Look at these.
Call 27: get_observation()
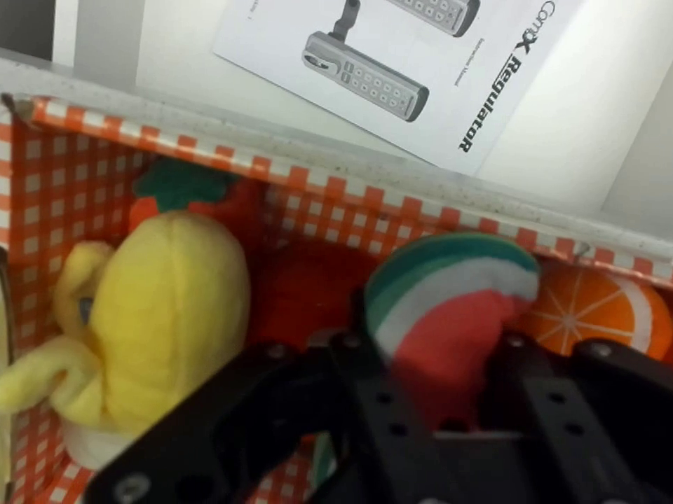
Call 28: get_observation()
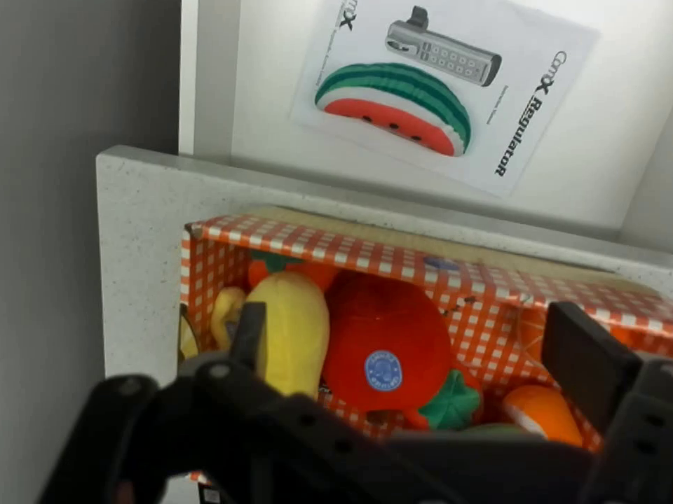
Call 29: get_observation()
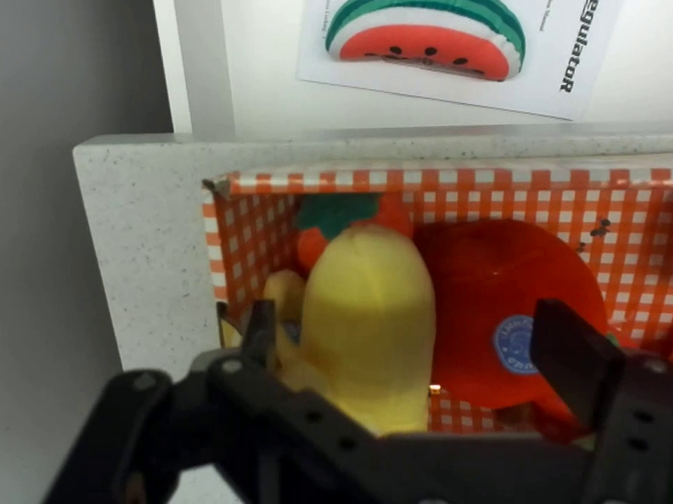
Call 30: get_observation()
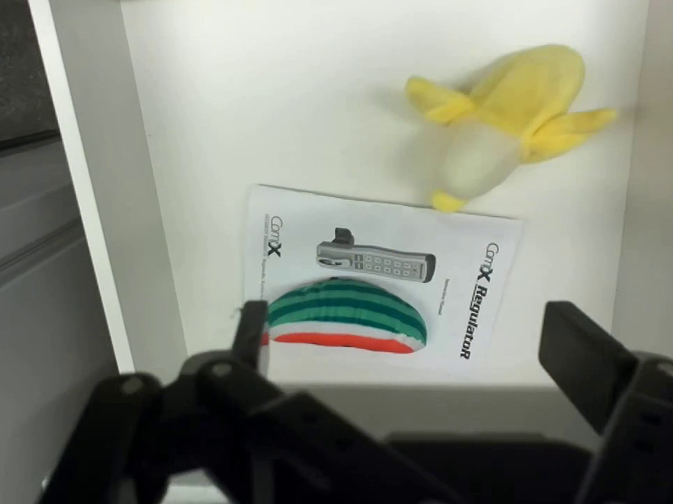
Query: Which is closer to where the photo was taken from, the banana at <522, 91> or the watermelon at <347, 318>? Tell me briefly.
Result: The banana is the nearer one.
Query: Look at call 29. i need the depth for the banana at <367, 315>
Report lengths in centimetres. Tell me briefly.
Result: Approximately 17.6 cm.
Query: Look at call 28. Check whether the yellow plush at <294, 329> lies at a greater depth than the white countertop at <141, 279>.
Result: no
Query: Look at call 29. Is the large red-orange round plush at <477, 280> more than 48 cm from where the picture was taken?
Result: no
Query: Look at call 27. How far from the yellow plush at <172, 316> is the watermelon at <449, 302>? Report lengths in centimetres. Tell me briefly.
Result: My estimate is 8.0 cm.
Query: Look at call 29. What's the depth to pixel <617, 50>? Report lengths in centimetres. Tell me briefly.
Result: The camera is 37.6 cm from pixel <617, 50>.
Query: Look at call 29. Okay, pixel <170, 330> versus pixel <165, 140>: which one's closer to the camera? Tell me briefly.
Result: Pixel <165, 140> is closest.
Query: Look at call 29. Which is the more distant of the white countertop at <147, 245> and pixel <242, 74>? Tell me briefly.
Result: Farther: pixel <242, 74>
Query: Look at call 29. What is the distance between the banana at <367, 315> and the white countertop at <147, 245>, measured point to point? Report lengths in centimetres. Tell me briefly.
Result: My estimate is 17.1 cm.
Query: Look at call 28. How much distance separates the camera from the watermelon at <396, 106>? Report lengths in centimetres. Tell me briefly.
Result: Maybe 41.1 cm.
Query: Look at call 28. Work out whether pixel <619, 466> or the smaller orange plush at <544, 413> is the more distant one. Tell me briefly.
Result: The smaller orange plush at <544, 413>.
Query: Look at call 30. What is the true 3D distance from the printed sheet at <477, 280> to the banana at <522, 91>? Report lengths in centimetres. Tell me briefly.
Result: About 15.8 cm apart.
